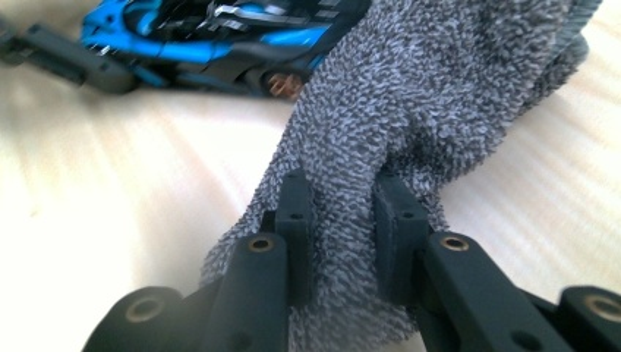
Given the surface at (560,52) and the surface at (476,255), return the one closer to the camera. surface at (476,255)
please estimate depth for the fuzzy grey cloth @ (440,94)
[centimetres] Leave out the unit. 9.2
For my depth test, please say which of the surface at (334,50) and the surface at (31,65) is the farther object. surface at (31,65)
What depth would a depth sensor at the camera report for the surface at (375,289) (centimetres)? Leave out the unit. 8.2
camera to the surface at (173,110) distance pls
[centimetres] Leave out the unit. 15.3
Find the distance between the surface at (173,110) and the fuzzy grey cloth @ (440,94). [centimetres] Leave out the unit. 12.0
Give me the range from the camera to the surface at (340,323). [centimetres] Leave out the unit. 8.2
